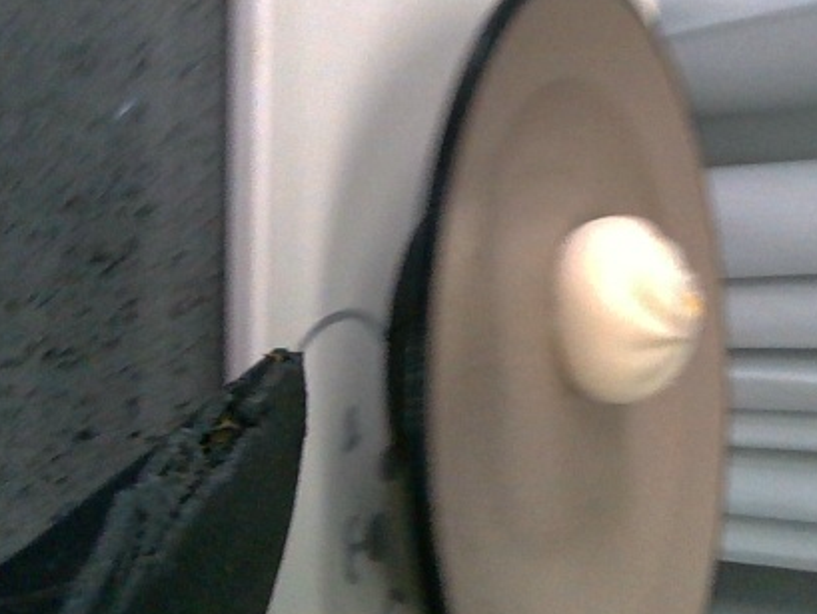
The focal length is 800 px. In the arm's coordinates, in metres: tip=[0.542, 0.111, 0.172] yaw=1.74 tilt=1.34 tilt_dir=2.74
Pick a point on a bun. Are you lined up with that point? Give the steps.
Bun: pixel (628, 309)
Spot straight below the gripper: (68, 413)
Offset right in the image: about 0.125 m
Offset up in the image: about 0.048 m
Image right, in the arm's axes = (cos(yaw), sin(yaw)) = (cos(1.74), sin(1.74)) = (-0.168, 0.986)
Image up, in the arm's axes = (-sin(yaw), cos(yaw)) = (-0.986, -0.168)
Move = offset right * image right + offset up * image up = 0.125 * (-0.168, 0.986) + 0.048 * (-0.986, -0.168) = (-0.068, 0.115) m
Goal = tip + move = (0.542, 0.111) + (-0.068, 0.115) = (0.474, 0.226) m
Length of the move = sqrt((-0.068)^2 + 0.115^2) = 0.134 m
Lined up (within 0.02 m)? 0.134 >= 0.02, so no
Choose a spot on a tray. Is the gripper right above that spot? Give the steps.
Tray: pixel (380, 7)
Spot straight below the gripper: (68, 413)
Offset right in the image: about 0.053 m
Offset up in the image: about 0.119 m
Image right, in the arm's axes = (cos(yaw), sin(yaw)) = (cos(1.74), sin(1.74)) = (-0.168, 0.986)
Image up, in the arm's axes = (-sin(yaw), cos(yaw)) = (-0.986, -0.168)
Move = offset right * image right + offset up * image up = 0.053 * (-0.168, 0.986) + 0.119 * (-0.986, -0.168) = (-0.126, 0.032) m
Goal = tip + move = (0.542, 0.111) + (-0.126, 0.032) = (0.416, 0.143) m
Length of the move = sqrt((-0.126)^2 + 0.032^2) = 0.130 m
Lined up (within 0.02 m)? 0.130 >= 0.02, so no
